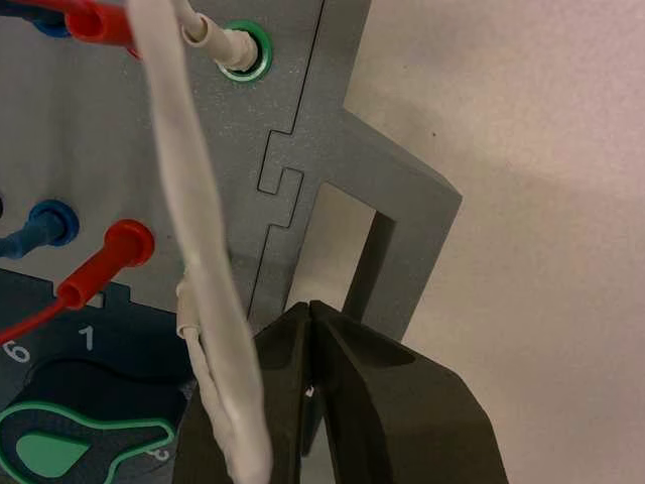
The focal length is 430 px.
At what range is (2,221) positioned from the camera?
117 mm

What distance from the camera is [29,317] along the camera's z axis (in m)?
0.13

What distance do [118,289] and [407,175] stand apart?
9.1cm

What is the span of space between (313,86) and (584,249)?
0.544 feet

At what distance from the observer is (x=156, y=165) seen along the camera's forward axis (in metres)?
0.11

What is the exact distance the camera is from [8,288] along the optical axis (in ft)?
0.41

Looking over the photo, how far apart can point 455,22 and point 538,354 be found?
16.6 centimetres

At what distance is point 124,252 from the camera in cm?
11.0

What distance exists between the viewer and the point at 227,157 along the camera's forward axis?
0.365 feet

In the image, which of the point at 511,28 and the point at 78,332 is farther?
the point at 511,28

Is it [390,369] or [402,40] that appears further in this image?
[402,40]

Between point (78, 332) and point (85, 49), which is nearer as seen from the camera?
point (85, 49)

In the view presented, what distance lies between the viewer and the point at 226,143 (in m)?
0.11

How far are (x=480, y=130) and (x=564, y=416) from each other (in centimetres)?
16.6

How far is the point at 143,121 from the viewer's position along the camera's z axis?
10.7cm

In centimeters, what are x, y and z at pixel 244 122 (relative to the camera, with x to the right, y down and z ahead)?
(-2.0, -3.0, 10.8)

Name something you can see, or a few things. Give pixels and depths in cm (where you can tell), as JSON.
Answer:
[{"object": "grey handle", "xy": [386, 216], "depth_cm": 11.9}, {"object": "white wire", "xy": [195, 212]}]

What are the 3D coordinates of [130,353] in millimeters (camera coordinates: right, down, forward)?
(-63, 37, 136)
